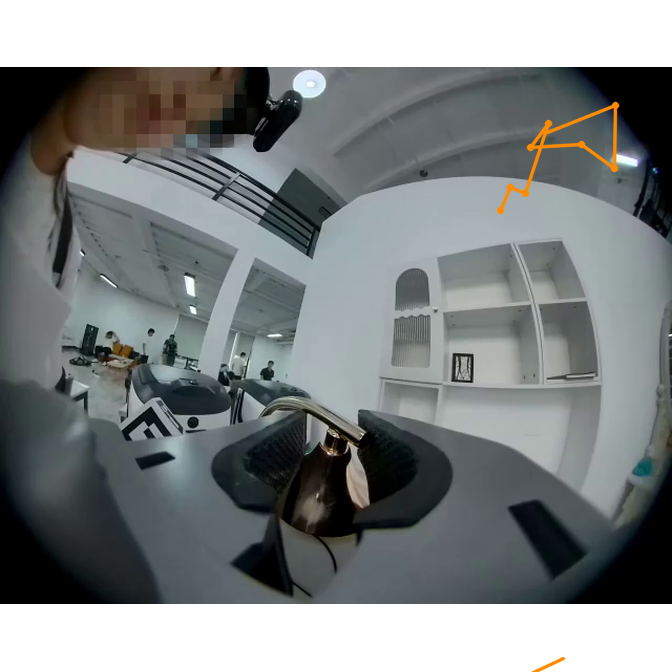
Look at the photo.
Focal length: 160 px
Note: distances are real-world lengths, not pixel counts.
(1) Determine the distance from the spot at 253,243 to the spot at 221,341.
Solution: Straight line: 117 cm.
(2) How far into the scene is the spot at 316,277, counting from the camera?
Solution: Close to 203 cm.
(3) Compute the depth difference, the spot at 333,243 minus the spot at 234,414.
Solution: Roughly 104 cm farther from the camera.
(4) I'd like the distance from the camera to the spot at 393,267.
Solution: It's roughly 91 cm from the lens.
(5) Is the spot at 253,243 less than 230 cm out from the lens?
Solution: Yes.
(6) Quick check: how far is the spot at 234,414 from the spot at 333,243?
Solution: About 220 cm apart.
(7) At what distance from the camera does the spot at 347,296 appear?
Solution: The camera is 152 cm from the spot at 347,296.
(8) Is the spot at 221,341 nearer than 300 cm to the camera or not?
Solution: Yes.
